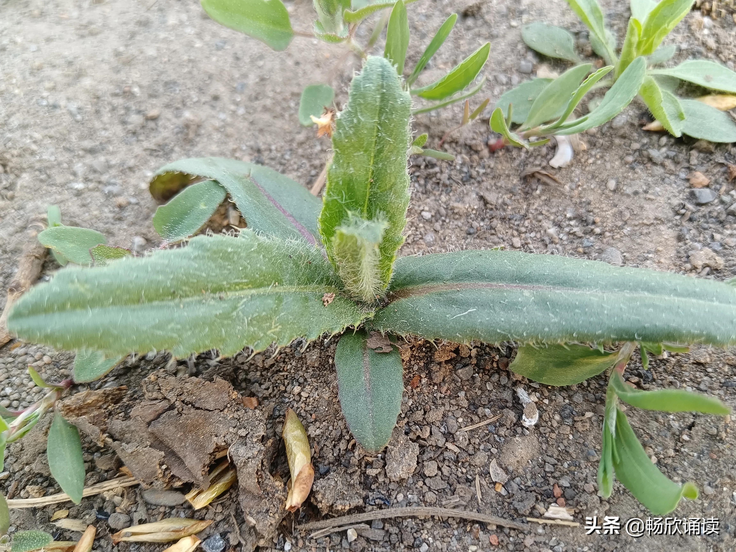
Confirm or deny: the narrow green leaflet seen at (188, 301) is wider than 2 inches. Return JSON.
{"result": false}
